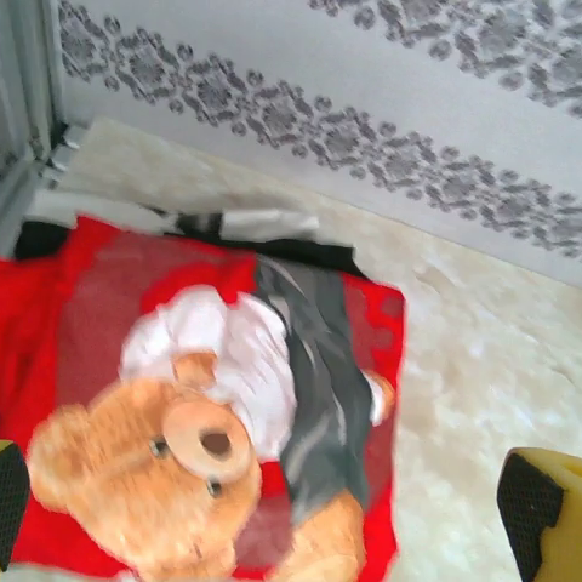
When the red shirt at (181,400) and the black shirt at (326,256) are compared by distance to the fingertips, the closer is the red shirt.
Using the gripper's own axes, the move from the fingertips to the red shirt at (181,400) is 0.047 m left, 0.108 m down and 0.157 m forward.
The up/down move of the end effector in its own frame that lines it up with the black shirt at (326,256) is 0.062 m down.
